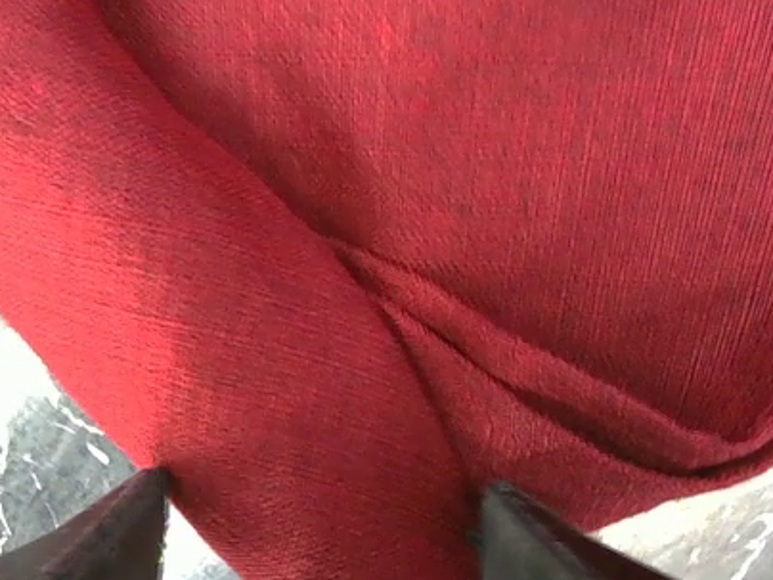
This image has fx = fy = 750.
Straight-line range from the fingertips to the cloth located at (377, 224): 2.1in.
